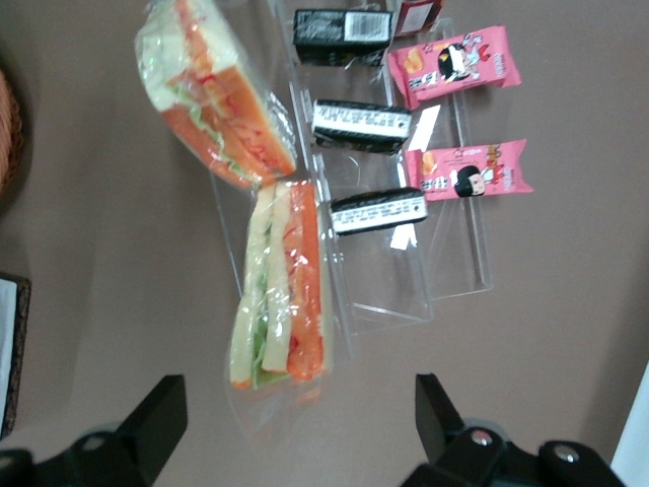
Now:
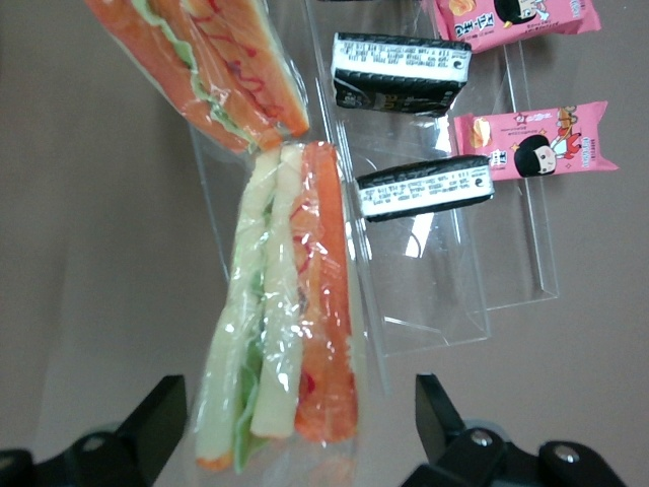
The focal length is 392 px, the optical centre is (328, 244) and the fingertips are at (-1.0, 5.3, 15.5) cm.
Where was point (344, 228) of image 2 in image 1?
[318, 245]
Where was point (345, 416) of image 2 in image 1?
[316, 360]
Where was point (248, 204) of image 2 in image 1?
[254, 228]
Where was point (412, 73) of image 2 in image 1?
[369, 130]
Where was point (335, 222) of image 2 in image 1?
[312, 241]
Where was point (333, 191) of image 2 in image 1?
[311, 219]
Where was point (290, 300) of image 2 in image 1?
[283, 293]
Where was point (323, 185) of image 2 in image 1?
[305, 215]
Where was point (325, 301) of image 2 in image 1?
[305, 293]
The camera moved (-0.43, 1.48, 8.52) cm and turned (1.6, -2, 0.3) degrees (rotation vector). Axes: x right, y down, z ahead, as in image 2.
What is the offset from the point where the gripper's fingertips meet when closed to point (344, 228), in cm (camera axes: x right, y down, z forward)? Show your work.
In image 1: (318, 245)
Lens distortion: small
With the camera's turn undone = (318, 245) rotated by (-1.6, 2, -0.3) degrees = (332, 256)
Shift in y = 256 − 228 = 28 px
Pixels from centre = 256 − 244 = 12 px
Depth = (focal length × move down − pixels from centre × move ahead) / shift = (392 × 1.48 − 12 × 8.52) / 28 = (580.16 − 102.24) / 28 = 477.92 / 28 = 17.1 cm
Right of the camera = (x − centre x) × depth / focal length = (344 − 328) × 17.1 / 392 = 0.7 cm
Down from the camera = (y − centre y) × depth / focal length = (228 − 244) × 17.1 / 392 = -0.7 cm
Offset = (right, down, depth) − fingertips = (0.7, -0.7, 17.1) − (-1.0, 5.3, 15.5) = (1.7, -6.0, 1.6) cm
Is that point where the fingertips would close? no
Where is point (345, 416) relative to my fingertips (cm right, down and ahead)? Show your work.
In image 1: (316, 360)
Lens distortion: small
With the camera's turn undone = (316, 360) rotated by (-1.6, 2, -0.3) degrees = (330, 372)
Shift in y = 372 − 416 = -44 px
Pixels from centre = 372 − 244 = 128 px
Depth = (focal length × move down − pixels from centre × move ahead) / shift = (392 × 1.48 − 128 × 8.52) / (-44) = (580.16 − 1090.56) / (-44) = -510.4 / (-44) = 11.6 cm
Right of the camera = (x − centre x) × depth / focal length = (345 − 328) × 11.6 / 392 = 0.5 cm
Down from the camera = (y − centre y) × depth / focal length = (416 − 244) × 11.6 / 392 = 5.1 cm
Offset = (right, down, depth) − fingertips = (0.5, 5.1, 11.6) − (-1.0, 5.3, 15.5) = (1.5, -0.2, -3.9) cm
Is that point where the fingertips would close? maybe
